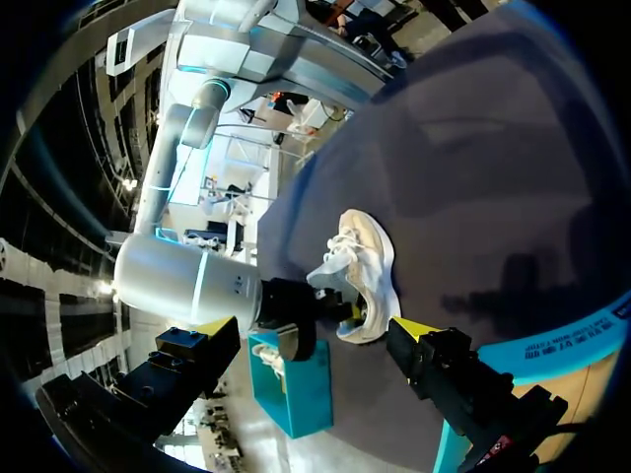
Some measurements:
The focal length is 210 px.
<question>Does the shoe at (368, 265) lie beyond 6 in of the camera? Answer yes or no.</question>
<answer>Yes</answer>
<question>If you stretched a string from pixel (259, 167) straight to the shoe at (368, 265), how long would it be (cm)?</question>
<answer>Somewhere around 335.8 cm.</answer>
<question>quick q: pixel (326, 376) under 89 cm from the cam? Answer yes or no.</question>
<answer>Yes</answer>
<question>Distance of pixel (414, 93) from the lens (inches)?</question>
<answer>Around 14.1 in.</answer>
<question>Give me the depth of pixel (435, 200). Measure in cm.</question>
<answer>That's 32.8 cm.</answer>
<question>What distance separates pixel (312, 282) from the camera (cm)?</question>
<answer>It's roughly 36.0 cm from the lens.</answer>
